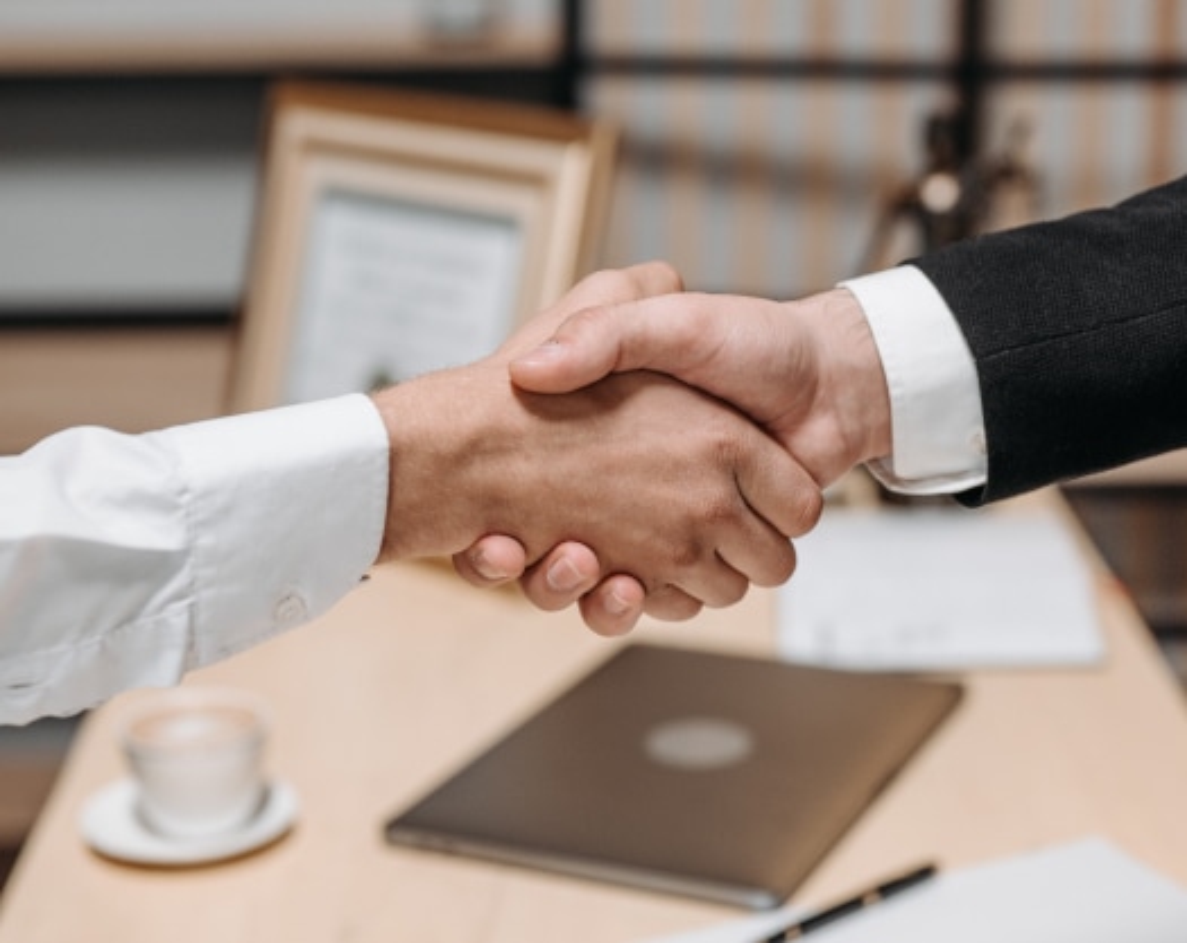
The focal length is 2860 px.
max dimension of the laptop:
0.32 metres
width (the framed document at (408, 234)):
0.31 metres
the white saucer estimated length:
0.11 metres
